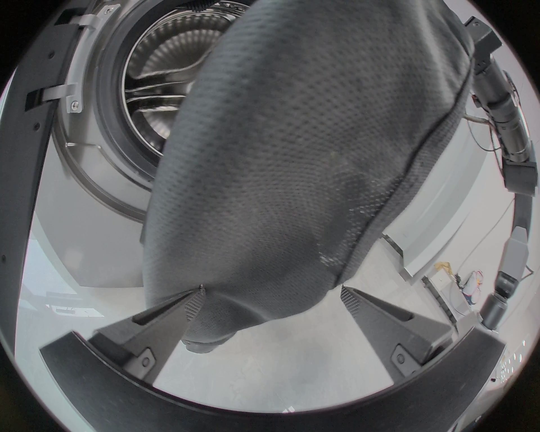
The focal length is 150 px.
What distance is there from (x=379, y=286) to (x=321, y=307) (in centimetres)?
70.1

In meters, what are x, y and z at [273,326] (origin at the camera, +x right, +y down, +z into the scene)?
(0.010, 0.342, 0.383)

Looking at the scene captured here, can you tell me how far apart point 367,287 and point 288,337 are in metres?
0.713

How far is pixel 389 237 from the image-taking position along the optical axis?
191.4cm

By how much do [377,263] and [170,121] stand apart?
5.569ft

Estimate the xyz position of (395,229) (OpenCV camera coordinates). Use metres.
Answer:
(1.964, 0.210, 1.823)

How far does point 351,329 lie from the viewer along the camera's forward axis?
0.470 meters

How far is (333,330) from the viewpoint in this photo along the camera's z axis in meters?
0.446

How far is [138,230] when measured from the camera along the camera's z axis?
18.8 cm

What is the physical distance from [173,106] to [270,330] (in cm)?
70.8

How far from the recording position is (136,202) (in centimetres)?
16.9

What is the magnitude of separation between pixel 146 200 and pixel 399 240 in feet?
9.088

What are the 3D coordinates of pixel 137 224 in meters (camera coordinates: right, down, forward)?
(-0.210, 0.013, 0.182)

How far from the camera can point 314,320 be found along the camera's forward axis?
1.496 ft

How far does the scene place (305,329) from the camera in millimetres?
413

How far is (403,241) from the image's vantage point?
5.716 feet

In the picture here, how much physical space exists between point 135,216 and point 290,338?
1.658 ft

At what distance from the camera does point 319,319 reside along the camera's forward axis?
0.465 meters
